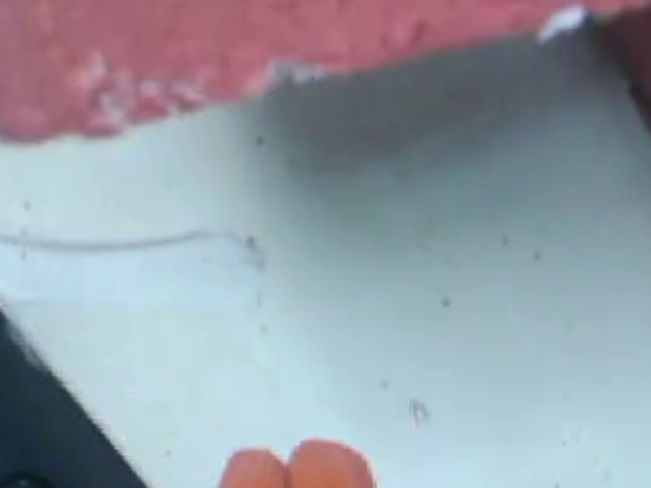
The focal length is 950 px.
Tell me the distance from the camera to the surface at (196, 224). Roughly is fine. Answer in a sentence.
From the lens, the surface at (196, 224) is about 22 cm away.

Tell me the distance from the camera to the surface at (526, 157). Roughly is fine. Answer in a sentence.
From the lens, the surface at (526, 157) is about 21 cm away.

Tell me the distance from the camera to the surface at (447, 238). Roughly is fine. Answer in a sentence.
From the lens, the surface at (447, 238) is about 22 cm away.

